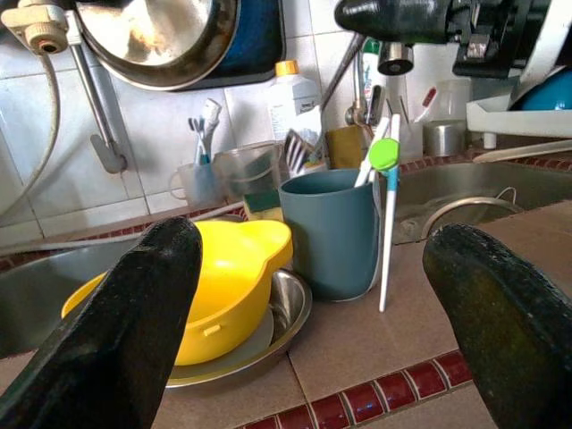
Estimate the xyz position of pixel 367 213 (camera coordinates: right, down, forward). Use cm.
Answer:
(6.3, 0.2, 28.4)

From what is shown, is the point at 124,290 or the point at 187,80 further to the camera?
the point at 187,80

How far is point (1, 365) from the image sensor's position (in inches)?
11.31

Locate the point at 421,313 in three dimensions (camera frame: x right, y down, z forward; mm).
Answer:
(98, 75, 263)

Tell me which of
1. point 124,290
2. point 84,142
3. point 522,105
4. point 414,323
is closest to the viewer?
point 124,290

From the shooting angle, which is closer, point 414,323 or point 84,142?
point 414,323

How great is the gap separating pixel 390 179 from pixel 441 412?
0.16 meters

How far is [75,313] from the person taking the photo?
0.06 m

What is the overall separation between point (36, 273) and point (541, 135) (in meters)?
0.85

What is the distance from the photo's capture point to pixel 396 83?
0.77m

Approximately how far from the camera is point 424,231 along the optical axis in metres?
0.63

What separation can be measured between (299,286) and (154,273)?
0.22 m

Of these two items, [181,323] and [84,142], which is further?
[84,142]

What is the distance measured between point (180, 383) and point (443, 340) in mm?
166

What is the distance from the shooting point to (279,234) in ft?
0.87

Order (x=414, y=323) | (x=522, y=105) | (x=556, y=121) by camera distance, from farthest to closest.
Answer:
(x=522, y=105), (x=556, y=121), (x=414, y=323)

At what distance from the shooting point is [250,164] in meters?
0.61

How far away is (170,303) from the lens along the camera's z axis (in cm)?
7.7

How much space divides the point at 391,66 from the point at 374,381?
44.7 centimetres

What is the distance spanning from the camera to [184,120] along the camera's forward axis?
2.207 feet

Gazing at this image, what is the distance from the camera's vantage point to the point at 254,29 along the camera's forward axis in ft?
2.04

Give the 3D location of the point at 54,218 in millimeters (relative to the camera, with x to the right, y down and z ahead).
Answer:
(-424, 14, 652)

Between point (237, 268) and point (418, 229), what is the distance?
0.46 m
